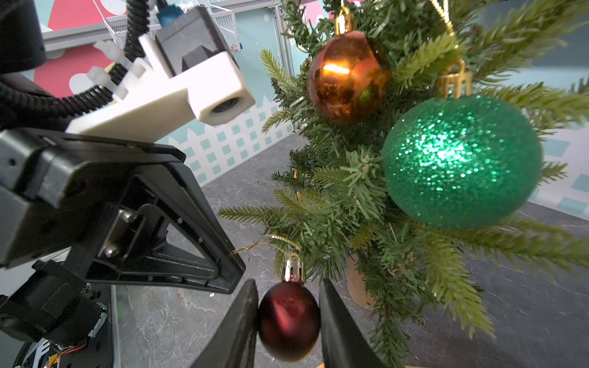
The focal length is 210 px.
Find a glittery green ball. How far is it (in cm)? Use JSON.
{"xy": [461, 152], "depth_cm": 7.7}
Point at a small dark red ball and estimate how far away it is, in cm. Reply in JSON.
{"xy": [289, 316], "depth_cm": 7.7}
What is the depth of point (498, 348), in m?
0.26
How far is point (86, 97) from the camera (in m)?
0.11
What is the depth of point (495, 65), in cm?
11.5
